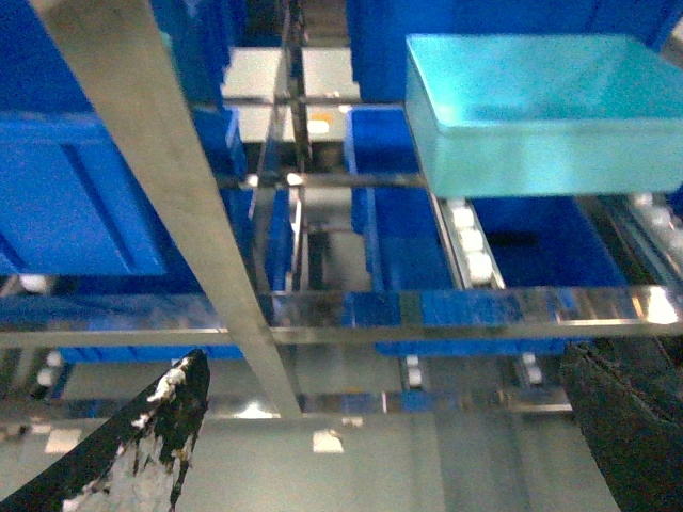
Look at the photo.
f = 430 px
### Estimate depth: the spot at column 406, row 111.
Roughly 66.2 cm.

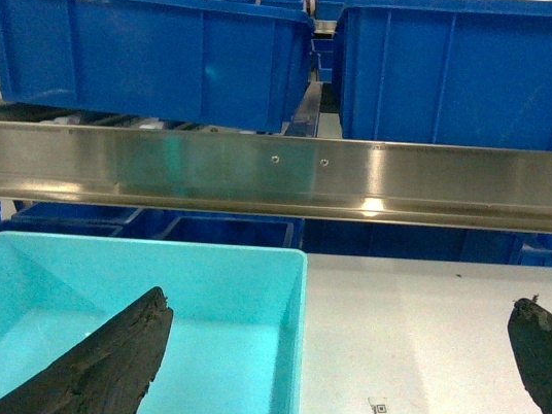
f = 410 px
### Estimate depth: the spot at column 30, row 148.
Roughly 51.4 cm.

